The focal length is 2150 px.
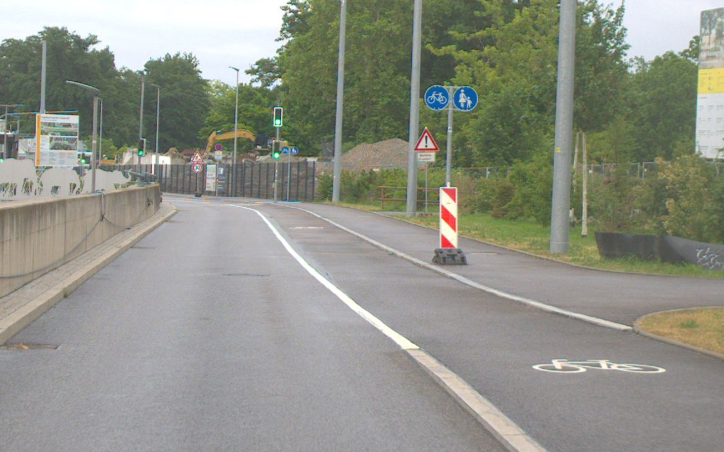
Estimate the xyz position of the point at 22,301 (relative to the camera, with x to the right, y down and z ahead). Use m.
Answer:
(-3.52, 0.78, 22.18)

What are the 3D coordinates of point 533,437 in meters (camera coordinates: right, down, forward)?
(0.96, 1.17, 12.05)

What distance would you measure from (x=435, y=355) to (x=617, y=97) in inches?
1296

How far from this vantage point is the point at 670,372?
16.2 meters

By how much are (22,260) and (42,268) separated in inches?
98.9

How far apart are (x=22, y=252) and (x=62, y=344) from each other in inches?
189

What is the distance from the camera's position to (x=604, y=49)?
164ft

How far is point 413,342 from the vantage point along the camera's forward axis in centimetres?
1942

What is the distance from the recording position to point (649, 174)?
53.3 meters

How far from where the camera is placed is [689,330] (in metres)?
20.6

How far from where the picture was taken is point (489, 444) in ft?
39.9

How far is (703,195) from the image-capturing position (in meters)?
46.1

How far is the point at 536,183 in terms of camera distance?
65272mm

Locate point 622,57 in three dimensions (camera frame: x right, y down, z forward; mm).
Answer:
(6053, -3903, 50179)

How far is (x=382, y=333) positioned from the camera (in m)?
20.1

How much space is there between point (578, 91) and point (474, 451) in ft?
127

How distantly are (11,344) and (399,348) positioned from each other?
11.0 feet

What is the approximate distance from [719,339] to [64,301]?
7417 mm
